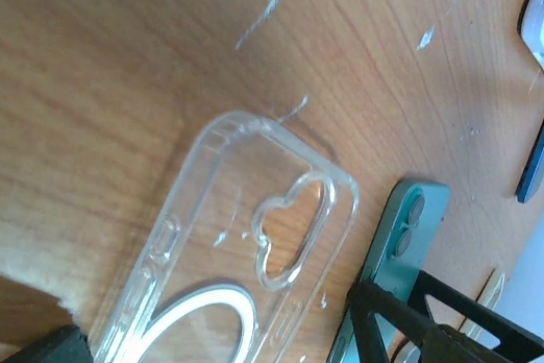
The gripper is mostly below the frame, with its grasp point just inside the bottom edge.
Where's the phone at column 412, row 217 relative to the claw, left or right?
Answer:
right
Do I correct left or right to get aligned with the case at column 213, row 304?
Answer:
left
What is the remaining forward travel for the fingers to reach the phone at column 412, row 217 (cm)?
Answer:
11.6
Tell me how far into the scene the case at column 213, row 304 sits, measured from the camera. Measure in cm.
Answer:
12.9
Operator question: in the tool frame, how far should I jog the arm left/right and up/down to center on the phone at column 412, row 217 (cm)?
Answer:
right: 8.2 and down: 2.4
